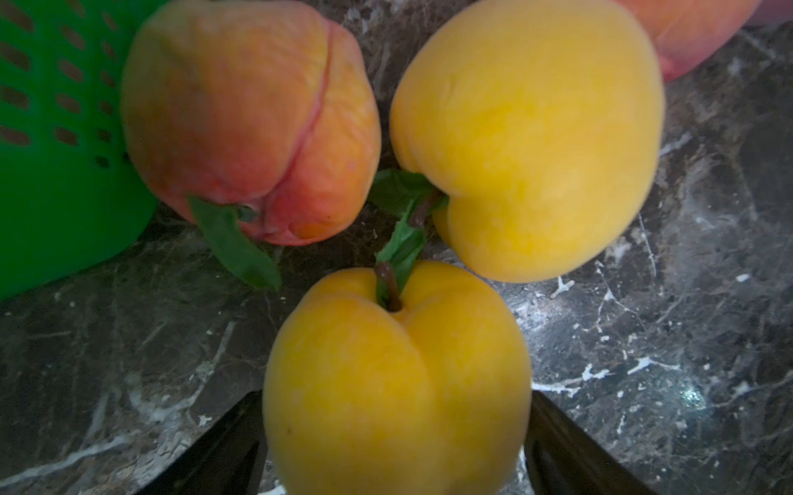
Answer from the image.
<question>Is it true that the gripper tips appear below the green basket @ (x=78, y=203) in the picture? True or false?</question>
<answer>true</answer>
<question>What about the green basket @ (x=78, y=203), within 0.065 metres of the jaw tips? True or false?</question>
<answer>false</answer>
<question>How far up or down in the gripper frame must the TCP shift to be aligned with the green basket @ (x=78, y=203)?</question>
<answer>up 0.064 metres</answer>
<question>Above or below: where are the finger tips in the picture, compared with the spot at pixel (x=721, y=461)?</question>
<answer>above</answer>
